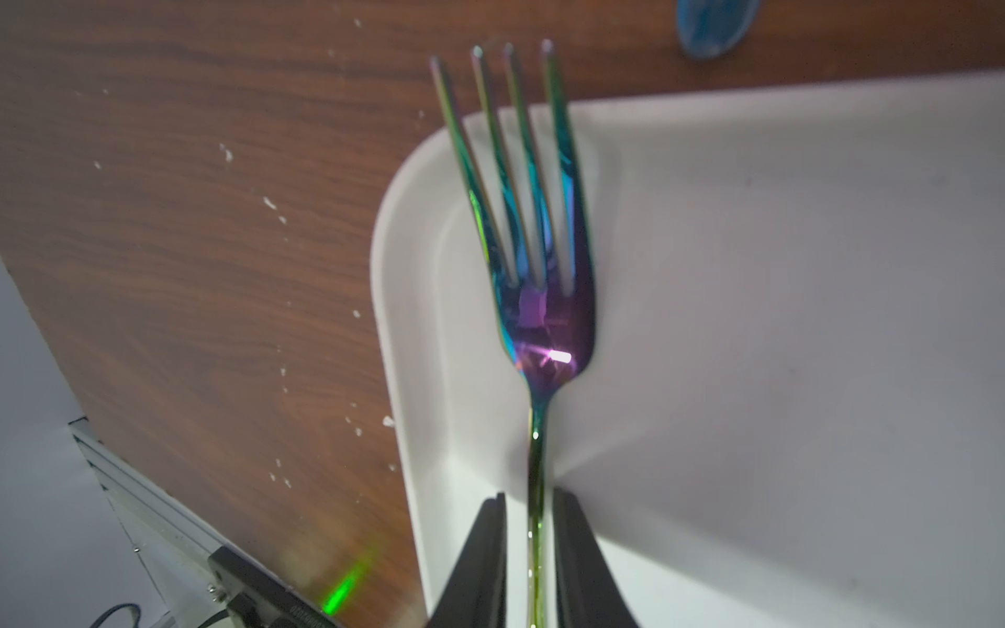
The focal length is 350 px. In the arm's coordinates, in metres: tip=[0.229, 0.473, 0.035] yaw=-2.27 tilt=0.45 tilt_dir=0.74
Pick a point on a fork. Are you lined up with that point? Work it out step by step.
Fork: at (546, 315)
Going straight down, the gripper lands at: (526, 497)
Error right in the picture ≈ 0.005 m
Error up in the picture ≈ 0.055 m
Picture right, in the arm's axes = (cos(yaw), sin(yaw)) = (cos(-2.27), sin(-2.27)) = (-0.644, -0.765)
Picture up, in the arm's axes = (-sin(yaw), cos(yaw)) = (0.765, -0.644)
Move = error right × picture right + error up × picture up = 0.005 × (-0.644, -0.765) + 0.055 × (0.765, -0.644) = (0.039, -0.039) m
New position = tip + move = (0.229, 0.473) + (0.039, -0.039) = (0.268, 0.434) m
Distance to move = √(0.039² + (-0.039)²) = 0.055 m
Lined up (within 0.02 m)? 0.055 ≥ 0.02, so no
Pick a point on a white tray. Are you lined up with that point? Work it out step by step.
White tray: at (776, 448)
Going straight down, the gripper lands at: (526, 497)
Error right in the picture ≈ 0.051 m
Error up in the picture ≈ 0.035 m
Picture right, in the arm's axes = (cos(yaw), sin(yaw)) = (cos(-2.27), sin(-2.27)) = (-0.644, -0.765)
Picture up, in the arm's axes = (-sin(yaw), cos(yaw)) = (0.765, -0.644)
Move = error right × picture right + error up × picture up = 0.051 × (-0.644, -0.765) + 0.035 × (0.765, -0.644) = (-0.006, -0.062) m
New position = tip + move = (0.229, 0.473) + (-0.006, -0.062) = (0.223, 0.411) m
Distance to move = √((-0.006)² + (-0.062)²) = 0.062 m
Lined up (within 0.02 m)? 0.062 ≥ 0.02, so no
